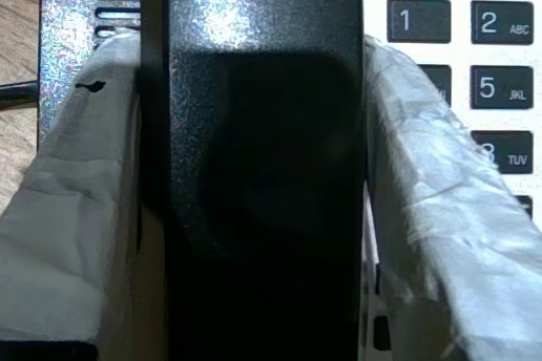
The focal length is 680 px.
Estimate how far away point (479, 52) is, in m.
0.157
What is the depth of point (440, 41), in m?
0.155
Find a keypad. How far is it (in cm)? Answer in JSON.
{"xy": [503, 17], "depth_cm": 15.6}
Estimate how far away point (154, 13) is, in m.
0.101
